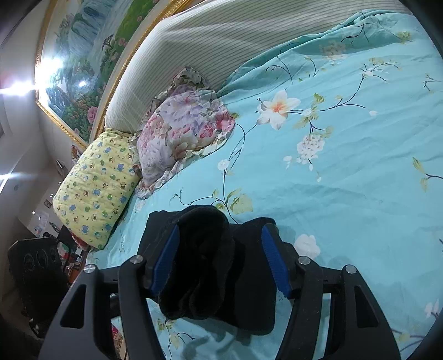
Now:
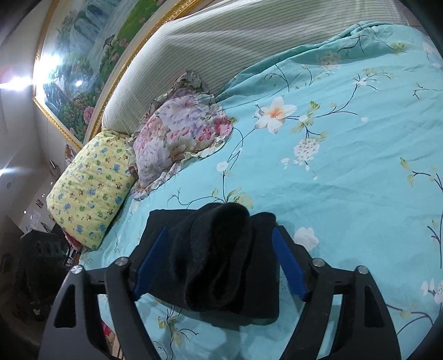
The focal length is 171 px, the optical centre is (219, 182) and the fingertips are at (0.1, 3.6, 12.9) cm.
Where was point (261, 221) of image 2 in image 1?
[258, 228]
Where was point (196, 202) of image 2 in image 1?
[196, 203]
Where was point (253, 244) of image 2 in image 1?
[243, 251]
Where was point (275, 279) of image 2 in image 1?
[272, 289]
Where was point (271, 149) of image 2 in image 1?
[273, 146]
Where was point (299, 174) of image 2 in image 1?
[302, 175]
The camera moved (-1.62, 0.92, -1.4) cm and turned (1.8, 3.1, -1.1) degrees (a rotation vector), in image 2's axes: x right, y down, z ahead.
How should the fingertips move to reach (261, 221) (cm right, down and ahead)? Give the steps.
Match in image 1: (258, 228)
Lens distortion: small
Without the rotation = (258, 228) rotated by (-1.8, -3.1, 1.1) degrees = (248, 234)
Parallax in x = 248 - 261 = -13 px
Pixels from centre = 248 - 219 = 29 px
Depth = (focal length × move right - pixels from centre × move ahead) / parallax = (171 × (-1.62) - 29 × (-1.4)) / (-13) = (-277.02 - (-40.6)) / (-13) = -236.42 / (-13) = 18.2 cm
Right of the camera ≈ 4.6 cm
Down from the camera ≈ 4.3 cm
Offset = (right, down, depth) - fingertips = (4.6, 4.3, 18.2) - (0.1, 3.6, 12.9) = (4.5, 0.7, 5.3) cm
Between the fingers? no
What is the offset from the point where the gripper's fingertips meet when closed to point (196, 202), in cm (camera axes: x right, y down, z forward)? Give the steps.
Match in image 1: (196, 203)
Lens distortion: too large to triangulate
Depth ≈ 35.2 cm
Right of the camera ≈ -4.9 cm
Down from the camera ≈ 4.2 cm
Offset = (right, down, depth) - fingertips = (-4.9, 4.2, 35.2) - (0.1, 3.6, 12.9) = (-5.0, 0.6, 22.3) cm
Between the fingers? no
